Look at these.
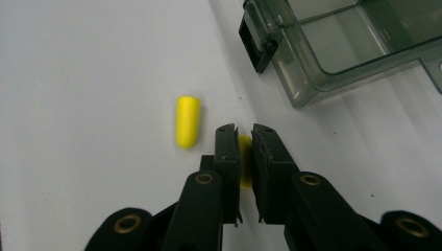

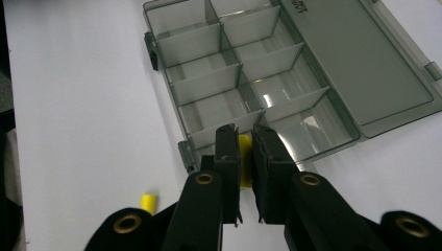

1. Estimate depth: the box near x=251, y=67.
21.1cm
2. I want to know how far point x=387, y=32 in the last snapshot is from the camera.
25.9cm
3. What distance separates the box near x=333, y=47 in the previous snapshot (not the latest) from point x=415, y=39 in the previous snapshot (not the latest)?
3.5cm
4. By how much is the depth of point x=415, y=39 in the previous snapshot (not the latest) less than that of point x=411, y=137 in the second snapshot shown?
11.4cm
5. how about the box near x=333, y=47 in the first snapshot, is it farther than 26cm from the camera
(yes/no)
No
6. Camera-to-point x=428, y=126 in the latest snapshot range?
22.7cm
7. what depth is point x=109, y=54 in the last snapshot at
25.1cm
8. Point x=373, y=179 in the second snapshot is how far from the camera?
20.8cm
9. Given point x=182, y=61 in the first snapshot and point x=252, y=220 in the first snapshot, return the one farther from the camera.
Point x=182, y=61 in the first snapshot
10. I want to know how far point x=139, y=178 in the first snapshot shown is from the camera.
11.3cm
